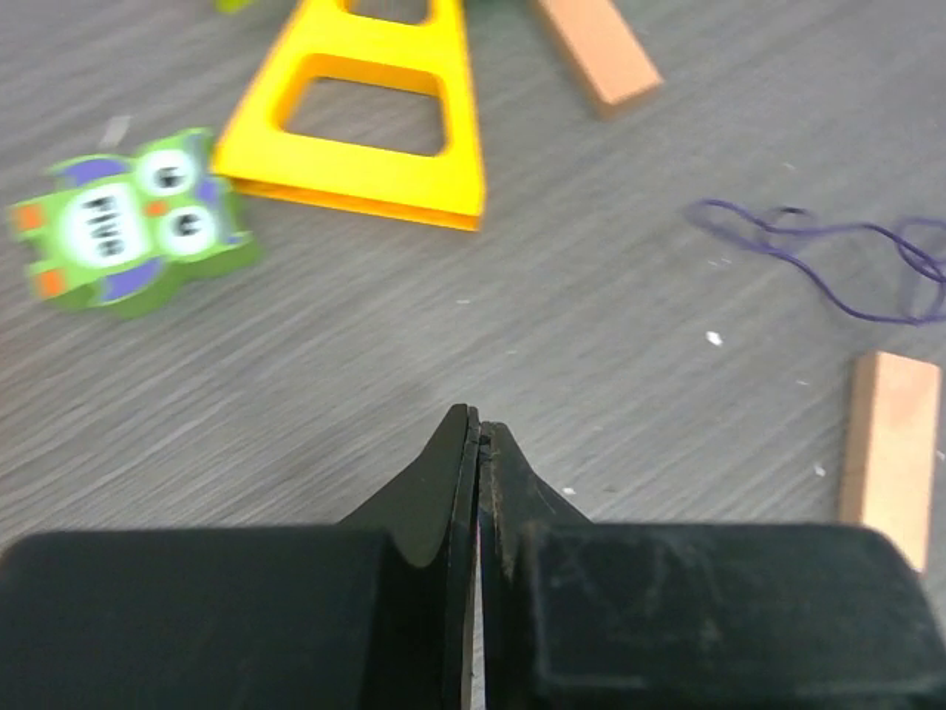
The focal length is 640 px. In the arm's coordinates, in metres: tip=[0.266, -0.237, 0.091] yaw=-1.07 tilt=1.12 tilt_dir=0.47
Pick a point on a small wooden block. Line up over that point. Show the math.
Small wooden block: pixel (889, 466)
Spot straight below the gripper: (465, 463)
Offset right in the image ≈ 0.149 m
Offset up in the image ≈ -0.002 m
Image right, in the arm's axes = (cos(yaw), sin(yaw)) = (cos(-1.07), sin(-1.07)) = (0.480, -0.877)
Image up, in the arm's axes = (-sin(yaw), cos(yaw)) = (0.877, 0.480)
Move = offset right × image right + offset up × image up = 0.149 × (0.480, -0.877) + (-0.002) × (0.877, 0.480) = (0.070, -0.132) m
New position = tip + move = (0.266, -0.237) + (0.070, -0.132) = (0.336, -0.369) m
Length of the move = √(0.070² + (-0.132)²) = 0.149 m
Lined up already (within 0.02 m)? 0.149 ≥ 0.02, so no
